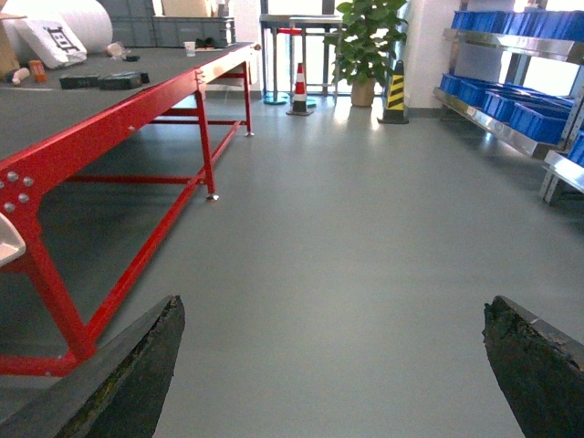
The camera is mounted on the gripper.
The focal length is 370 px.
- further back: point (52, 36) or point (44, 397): point (52, 36)
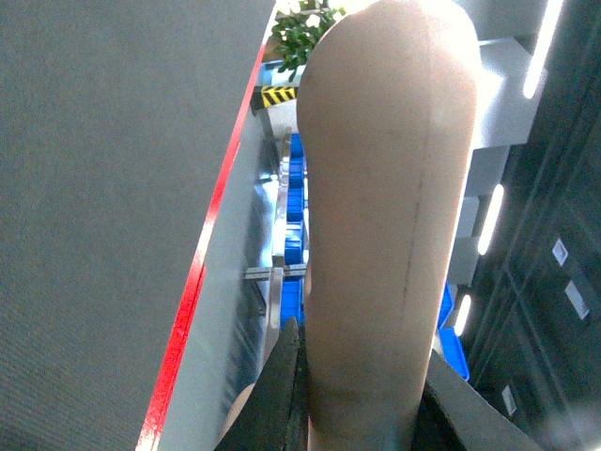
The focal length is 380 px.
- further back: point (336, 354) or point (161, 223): point (161, 223)
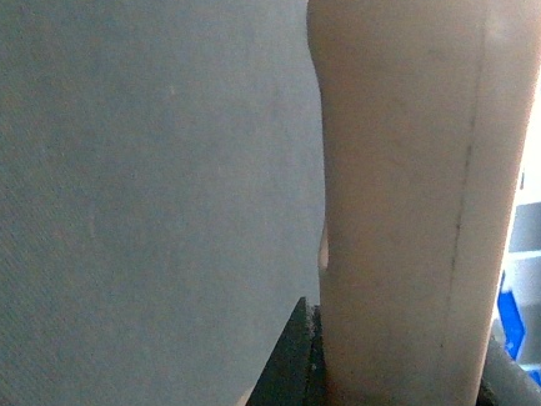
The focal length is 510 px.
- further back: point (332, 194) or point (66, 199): point (66, 199)
